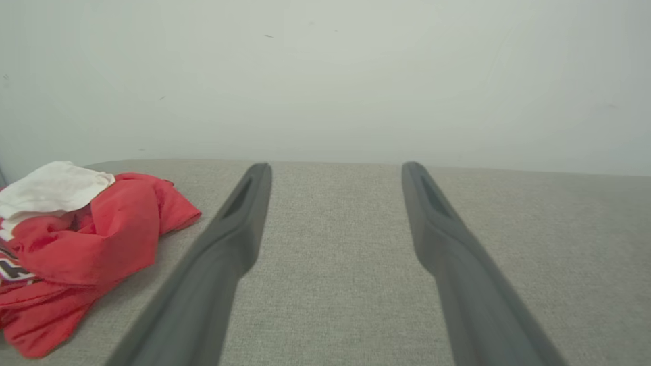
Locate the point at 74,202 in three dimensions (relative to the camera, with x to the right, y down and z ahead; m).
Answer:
(-0.236, 0.018, 0.321)

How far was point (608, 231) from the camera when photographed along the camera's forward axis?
0.34m

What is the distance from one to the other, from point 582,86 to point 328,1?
493mm

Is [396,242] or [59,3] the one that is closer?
[396,242]

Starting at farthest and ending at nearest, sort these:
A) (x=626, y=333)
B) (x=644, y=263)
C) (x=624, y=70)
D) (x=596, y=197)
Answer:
1. (x=624, y=70)
2. (x=596, y=197)
3. (x=644, y=263)
4. (x=626, y=333)

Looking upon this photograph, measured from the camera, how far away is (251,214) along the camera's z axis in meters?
0.09

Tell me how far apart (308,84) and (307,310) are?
0.43 metres

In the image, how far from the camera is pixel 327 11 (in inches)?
20.85

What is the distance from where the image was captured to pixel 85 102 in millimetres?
641

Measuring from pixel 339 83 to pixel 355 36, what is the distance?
0.09 meters

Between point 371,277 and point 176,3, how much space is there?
21.37 inches

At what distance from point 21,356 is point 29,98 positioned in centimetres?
61.9

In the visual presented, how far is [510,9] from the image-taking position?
19.92 inches

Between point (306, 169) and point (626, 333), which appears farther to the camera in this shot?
point (306, 169)

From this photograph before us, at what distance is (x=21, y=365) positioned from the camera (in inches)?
9.13

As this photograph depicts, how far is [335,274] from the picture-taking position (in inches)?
11.60

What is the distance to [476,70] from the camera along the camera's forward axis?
0.56 m

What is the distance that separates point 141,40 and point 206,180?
32.9 centimetres

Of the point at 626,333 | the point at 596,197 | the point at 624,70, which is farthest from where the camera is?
the point at 624,70

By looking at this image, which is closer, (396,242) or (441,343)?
(441,343)

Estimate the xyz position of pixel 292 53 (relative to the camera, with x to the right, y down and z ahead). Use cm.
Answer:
(-6.1, -22.8, 56.8)

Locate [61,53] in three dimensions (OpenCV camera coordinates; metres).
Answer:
(-0.483, -0.236, 0.594)

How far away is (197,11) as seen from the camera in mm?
545
